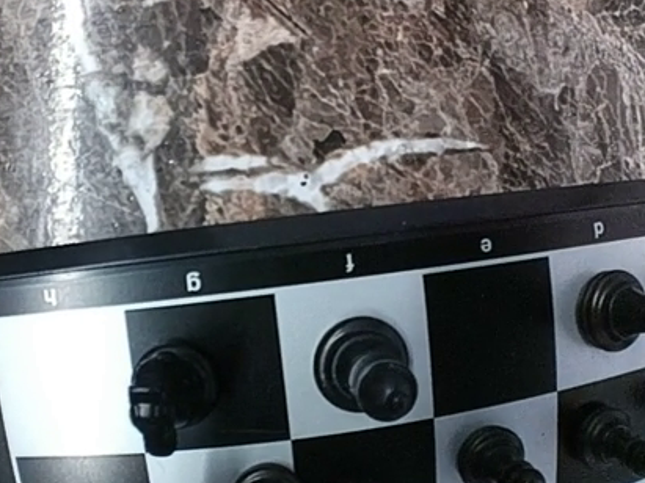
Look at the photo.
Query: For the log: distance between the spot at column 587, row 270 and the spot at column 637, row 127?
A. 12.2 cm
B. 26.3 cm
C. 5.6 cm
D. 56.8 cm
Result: C. 5.6 cm
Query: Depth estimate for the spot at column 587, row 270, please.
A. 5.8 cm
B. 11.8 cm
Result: B. 11.8 cm
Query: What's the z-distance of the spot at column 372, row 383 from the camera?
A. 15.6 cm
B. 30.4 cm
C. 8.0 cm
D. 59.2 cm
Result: C. 8.0 cm
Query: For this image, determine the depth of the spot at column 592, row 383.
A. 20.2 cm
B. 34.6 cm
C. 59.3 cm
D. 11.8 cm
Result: D. 11.8 cm
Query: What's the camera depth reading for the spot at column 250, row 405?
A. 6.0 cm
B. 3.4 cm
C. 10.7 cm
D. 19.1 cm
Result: C. 10.7 cm
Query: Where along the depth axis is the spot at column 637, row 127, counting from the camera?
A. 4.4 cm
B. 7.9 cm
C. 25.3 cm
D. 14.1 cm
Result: D. 14.1 cm
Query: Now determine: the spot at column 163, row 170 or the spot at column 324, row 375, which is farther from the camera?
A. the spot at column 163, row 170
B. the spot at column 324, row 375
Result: A. the spot at column 163, row 170
